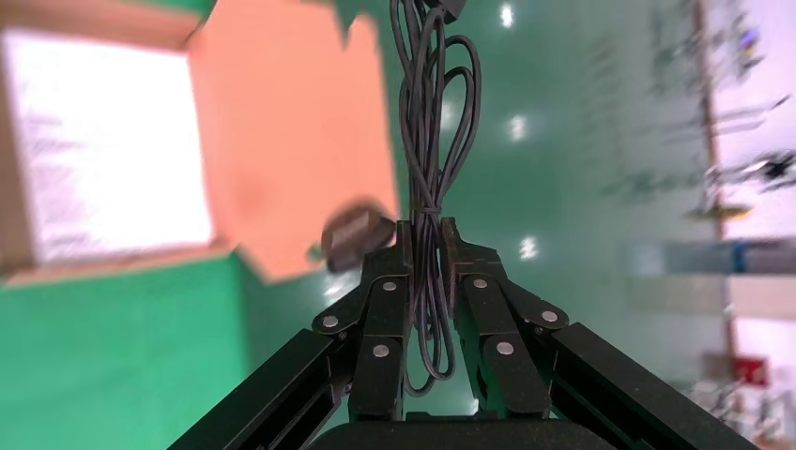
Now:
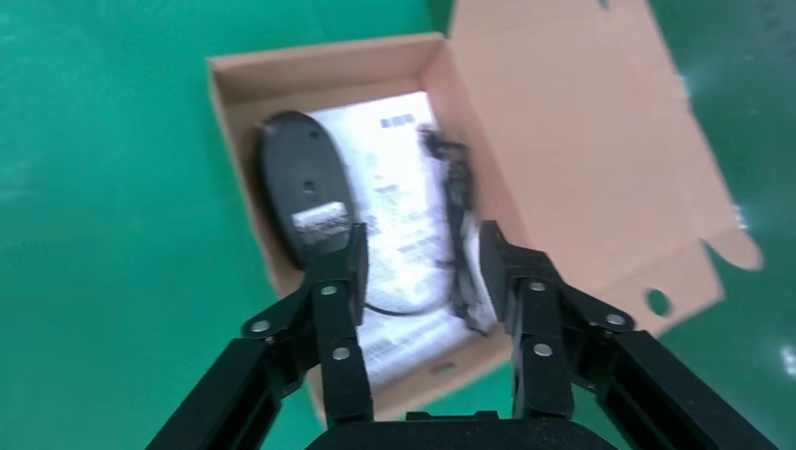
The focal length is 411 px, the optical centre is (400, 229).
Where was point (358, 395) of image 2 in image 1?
on the gripper
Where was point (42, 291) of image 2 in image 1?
out of view
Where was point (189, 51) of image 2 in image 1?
out of view
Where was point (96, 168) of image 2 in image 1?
out of view
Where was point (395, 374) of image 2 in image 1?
[112, 252]
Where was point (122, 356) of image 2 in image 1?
out of view
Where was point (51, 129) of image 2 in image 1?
out of view
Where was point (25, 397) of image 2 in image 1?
out of view
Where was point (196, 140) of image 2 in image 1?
out of view
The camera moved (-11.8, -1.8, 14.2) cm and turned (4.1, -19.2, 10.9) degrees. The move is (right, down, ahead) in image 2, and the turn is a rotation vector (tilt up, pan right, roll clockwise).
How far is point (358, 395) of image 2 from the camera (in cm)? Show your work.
Match in image 1: it moves with the camera, so can't triangulate
Depth by eye ≈ 8.3 cm
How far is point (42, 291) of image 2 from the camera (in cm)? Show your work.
Match in image 1: out of view, so can't triangulate
Depth by eye ≈ 23.4 cm
